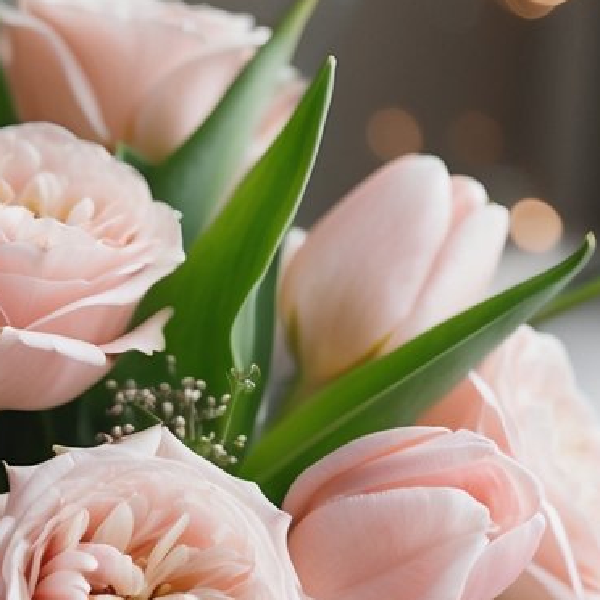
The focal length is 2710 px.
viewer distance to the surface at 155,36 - 67.6 centimeters.
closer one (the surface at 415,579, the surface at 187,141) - The surface at 415,579.
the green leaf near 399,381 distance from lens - 61.8 centimeters.
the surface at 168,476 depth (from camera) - 55.9 centimeters.
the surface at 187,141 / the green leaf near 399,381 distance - 9.0 centimeters.
